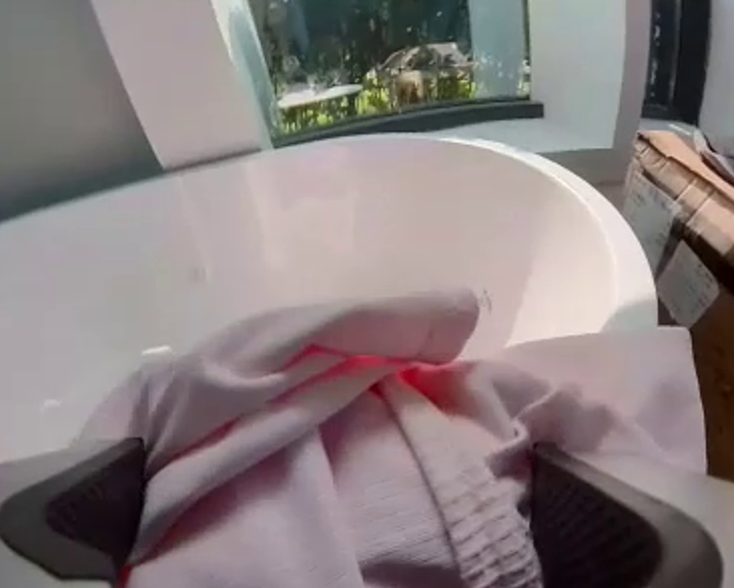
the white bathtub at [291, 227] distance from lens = 50.9 cm
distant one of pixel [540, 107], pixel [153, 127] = pixel [540, 107]
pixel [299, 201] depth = 49.4 cm
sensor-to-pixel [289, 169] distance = 47.6 cm
